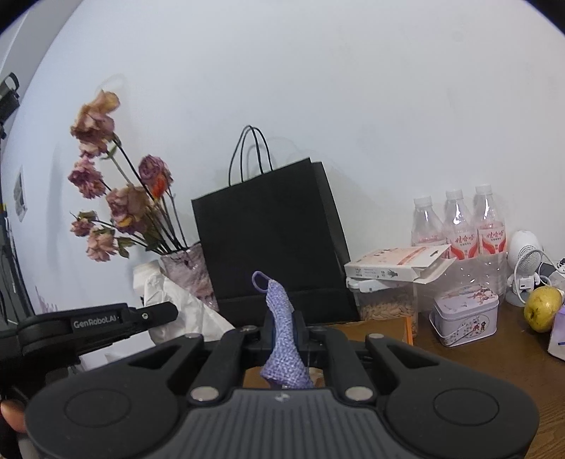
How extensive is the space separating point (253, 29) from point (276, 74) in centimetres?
14.9

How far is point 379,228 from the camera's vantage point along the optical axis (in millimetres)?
469

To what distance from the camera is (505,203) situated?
14.06 inches

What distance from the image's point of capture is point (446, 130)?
1.208 feet

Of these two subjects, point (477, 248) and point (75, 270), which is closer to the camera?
point (477, 248)

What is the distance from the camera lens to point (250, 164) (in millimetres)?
523

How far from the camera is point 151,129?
588mm

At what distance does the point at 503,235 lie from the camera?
0.338 meters

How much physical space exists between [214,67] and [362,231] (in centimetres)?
50.3

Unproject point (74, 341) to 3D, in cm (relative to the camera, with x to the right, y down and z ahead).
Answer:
(-12.5, 5.2, 11.4)

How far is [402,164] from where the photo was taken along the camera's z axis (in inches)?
16.52

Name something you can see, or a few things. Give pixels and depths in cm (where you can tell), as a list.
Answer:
- flat white packet (395,264): 34.6 cm
- yellow-green fruit (542,307)
- small tin (464,318): 31.6 cm

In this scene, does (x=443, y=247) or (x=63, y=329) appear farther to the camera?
(x=443, y=247)

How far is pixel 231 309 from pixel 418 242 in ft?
1.211

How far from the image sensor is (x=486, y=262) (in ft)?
1.175

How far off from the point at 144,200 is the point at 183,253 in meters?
0.130

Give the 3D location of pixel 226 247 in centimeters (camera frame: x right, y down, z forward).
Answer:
(-10.1, -1.3, 46.6)

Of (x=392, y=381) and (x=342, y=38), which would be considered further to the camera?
(x=342, y=38)
